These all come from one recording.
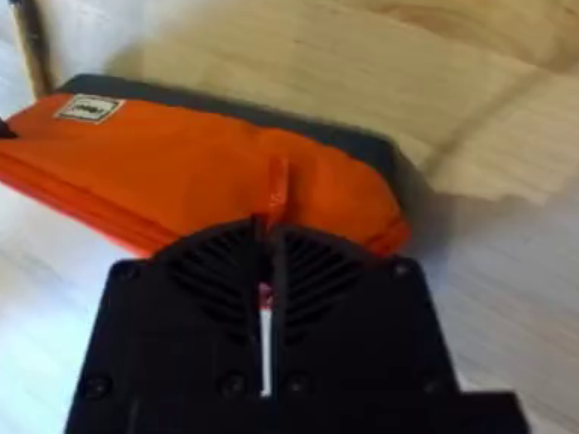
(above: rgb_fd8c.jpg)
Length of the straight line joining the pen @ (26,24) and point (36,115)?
4.1 in or so.
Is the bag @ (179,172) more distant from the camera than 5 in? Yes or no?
Yes
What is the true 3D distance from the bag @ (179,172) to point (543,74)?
About 6.1 in apart.
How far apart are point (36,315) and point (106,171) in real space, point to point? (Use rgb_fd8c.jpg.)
9.1 in
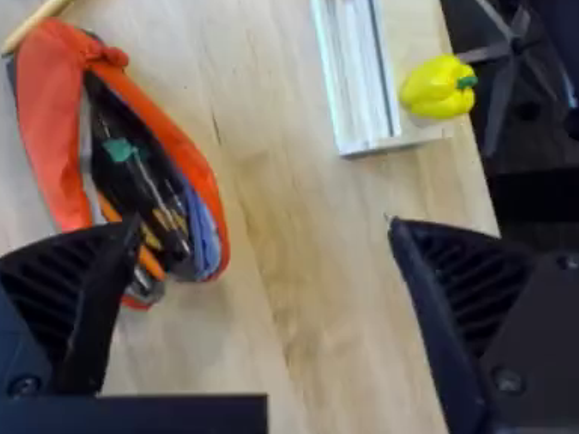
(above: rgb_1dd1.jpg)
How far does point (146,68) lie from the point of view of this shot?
Looks like 18.7 in.
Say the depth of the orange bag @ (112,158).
Approximately 16.6 in.
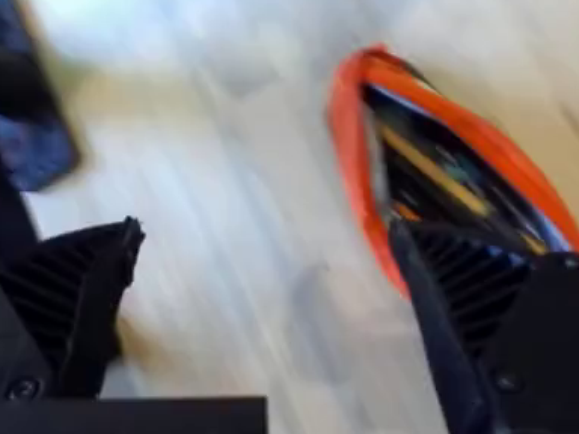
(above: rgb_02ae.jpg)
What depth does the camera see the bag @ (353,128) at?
Roughly 15.2 in.
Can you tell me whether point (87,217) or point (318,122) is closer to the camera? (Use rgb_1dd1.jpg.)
Point (87,217) is in front.
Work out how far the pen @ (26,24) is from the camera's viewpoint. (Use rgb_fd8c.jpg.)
I'd estimate 13.5 in.
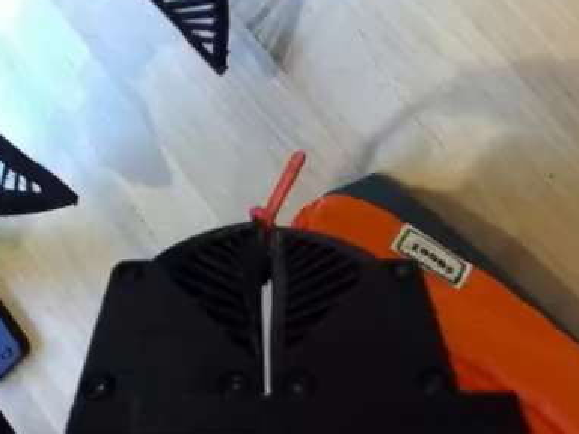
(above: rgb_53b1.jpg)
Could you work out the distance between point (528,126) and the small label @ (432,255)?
Somewhere around 3.3 in.
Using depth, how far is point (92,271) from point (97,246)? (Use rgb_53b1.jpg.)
~0.8 in
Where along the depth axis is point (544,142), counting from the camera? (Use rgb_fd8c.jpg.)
Somewhere near 9.2 in.
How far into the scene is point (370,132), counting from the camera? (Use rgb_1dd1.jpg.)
The camera is 21.4 in from point (370,132).
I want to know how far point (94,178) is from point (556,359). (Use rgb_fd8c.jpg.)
Close to 8.4 in.
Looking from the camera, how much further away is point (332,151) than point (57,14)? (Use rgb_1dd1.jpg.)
By about 5.0 in.
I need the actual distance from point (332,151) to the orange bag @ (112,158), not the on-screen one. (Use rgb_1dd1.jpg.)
Around 9.2 in.
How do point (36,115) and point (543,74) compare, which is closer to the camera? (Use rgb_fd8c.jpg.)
Point (543,74) is closer.
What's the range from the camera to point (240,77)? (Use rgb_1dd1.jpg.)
About 20.4 in.
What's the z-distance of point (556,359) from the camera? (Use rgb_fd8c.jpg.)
9.8 in, roughly.
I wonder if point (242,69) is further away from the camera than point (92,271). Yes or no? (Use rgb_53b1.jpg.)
No
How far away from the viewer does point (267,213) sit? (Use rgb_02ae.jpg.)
The depth is 18.2 in.
